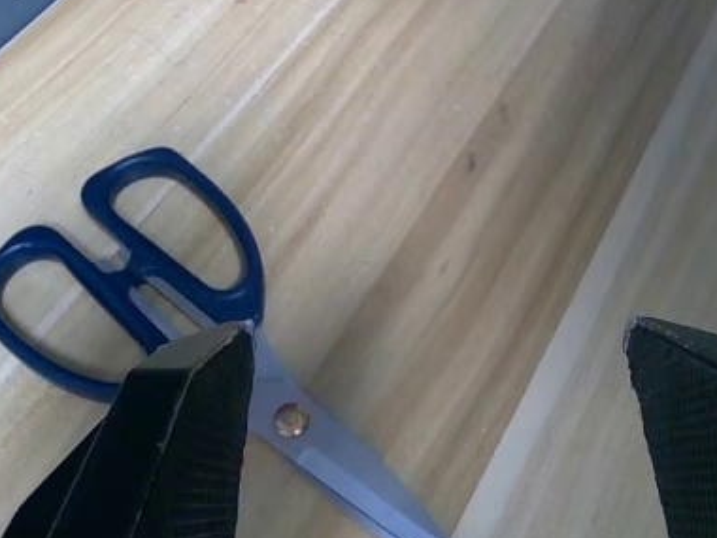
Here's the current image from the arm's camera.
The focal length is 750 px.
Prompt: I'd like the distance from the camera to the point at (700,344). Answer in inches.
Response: 3 in

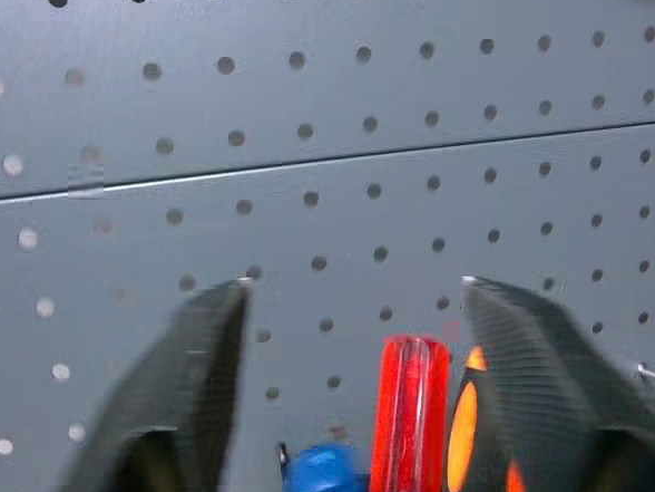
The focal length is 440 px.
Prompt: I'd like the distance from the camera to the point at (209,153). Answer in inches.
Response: 6 in

